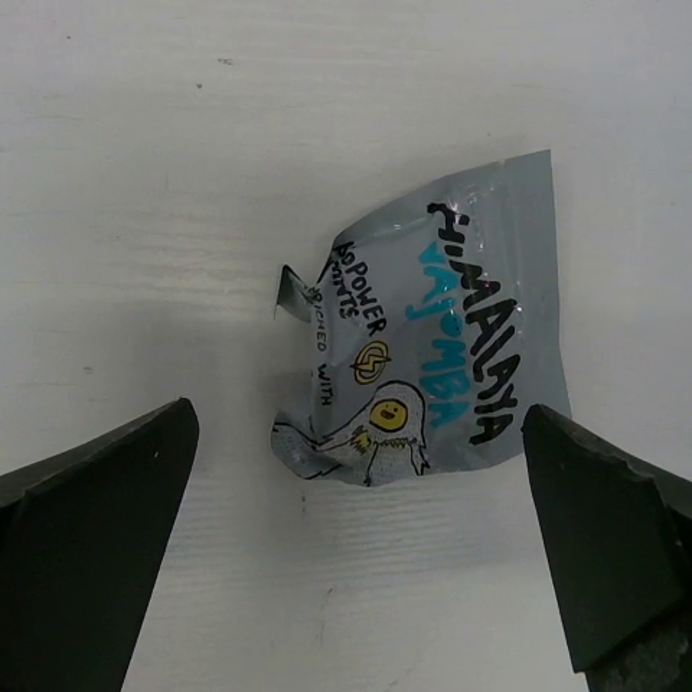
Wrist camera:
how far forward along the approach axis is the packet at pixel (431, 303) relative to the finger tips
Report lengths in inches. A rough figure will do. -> 1 inch
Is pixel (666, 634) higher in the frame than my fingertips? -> No
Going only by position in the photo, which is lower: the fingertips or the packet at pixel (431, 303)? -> The fingertips
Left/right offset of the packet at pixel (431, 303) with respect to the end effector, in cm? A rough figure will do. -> Right 2 centimeters
